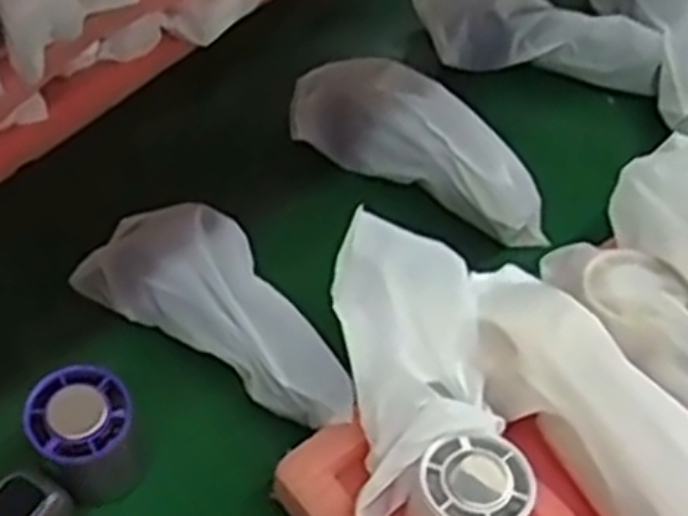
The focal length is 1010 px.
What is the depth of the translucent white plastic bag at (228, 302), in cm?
57.1
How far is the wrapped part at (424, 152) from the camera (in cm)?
66.5
